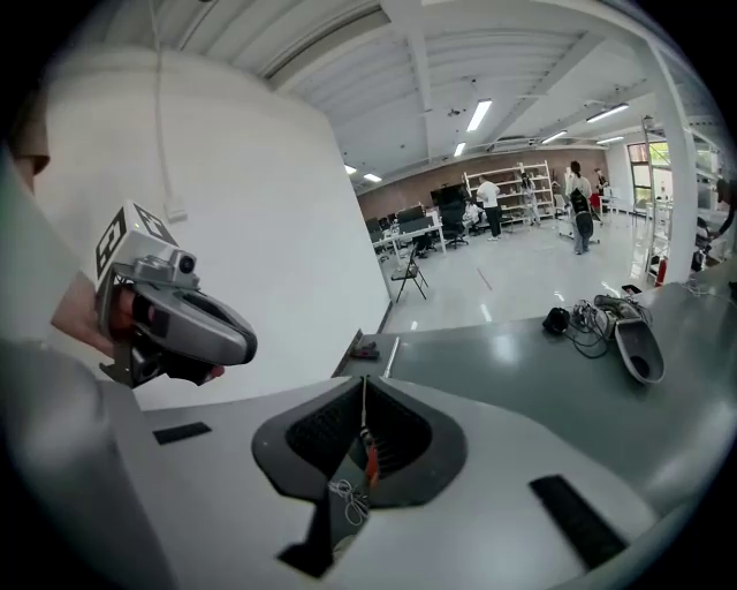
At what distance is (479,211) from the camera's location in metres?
4.617

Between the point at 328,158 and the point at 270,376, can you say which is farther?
the point at 328,158

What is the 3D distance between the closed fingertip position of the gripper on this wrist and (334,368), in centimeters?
128.6

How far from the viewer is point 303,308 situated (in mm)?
1092

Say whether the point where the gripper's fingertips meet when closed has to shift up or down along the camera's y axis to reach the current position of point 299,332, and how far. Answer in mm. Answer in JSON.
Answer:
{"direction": "down", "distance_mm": 197}

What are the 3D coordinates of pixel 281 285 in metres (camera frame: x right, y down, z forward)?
(-0.510, -0.041, 0.961)

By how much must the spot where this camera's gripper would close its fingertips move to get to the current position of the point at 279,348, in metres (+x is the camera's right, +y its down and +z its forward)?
(-0.484, 0.258, 0.769)

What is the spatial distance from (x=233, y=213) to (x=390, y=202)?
5104mm

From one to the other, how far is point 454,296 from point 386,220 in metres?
3.798

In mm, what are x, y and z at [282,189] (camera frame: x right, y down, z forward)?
(-592, -709, 1033)

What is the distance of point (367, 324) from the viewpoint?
1.863 m

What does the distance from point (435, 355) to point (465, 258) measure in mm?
3087

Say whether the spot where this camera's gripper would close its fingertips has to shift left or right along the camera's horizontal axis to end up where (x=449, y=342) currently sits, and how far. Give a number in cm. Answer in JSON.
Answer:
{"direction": "right", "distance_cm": 62.4}

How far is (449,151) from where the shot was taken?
3.999 metres

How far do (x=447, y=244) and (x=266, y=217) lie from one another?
201.83 inches

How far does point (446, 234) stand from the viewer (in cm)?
455.1

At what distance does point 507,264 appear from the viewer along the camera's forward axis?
8.585 ft

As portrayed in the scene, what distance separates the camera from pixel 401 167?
4702mm

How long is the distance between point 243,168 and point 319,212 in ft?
2.298

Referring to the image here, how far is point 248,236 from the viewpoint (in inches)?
31.20

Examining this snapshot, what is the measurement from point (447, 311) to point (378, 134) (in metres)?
3.428

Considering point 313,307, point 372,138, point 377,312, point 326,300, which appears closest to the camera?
point 313,307

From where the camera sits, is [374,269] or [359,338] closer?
[359,338]

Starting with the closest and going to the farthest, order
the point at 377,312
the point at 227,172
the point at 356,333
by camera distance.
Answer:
the point at 227,172 < the point at 356,333 < the point at 377,312

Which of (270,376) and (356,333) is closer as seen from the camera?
(270,376)

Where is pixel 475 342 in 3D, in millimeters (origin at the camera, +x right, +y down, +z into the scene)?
(775, 369, 1127)

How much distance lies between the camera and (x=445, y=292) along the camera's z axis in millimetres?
2553
